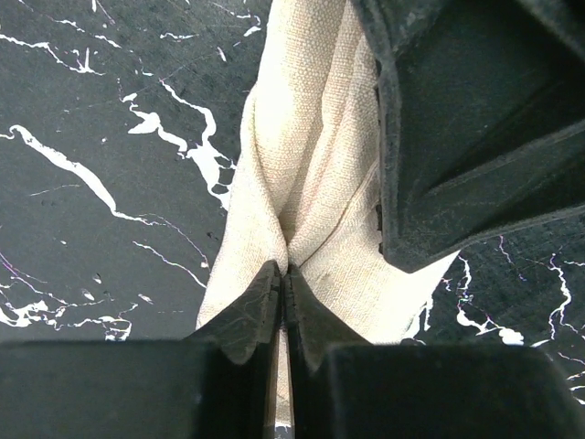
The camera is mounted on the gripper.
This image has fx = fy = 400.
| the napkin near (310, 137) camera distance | 135mm |
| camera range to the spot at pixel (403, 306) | 156mm |
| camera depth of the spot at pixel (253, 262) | 148mm |
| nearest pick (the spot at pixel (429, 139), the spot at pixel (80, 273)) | the spot at pixel (429, 139) |
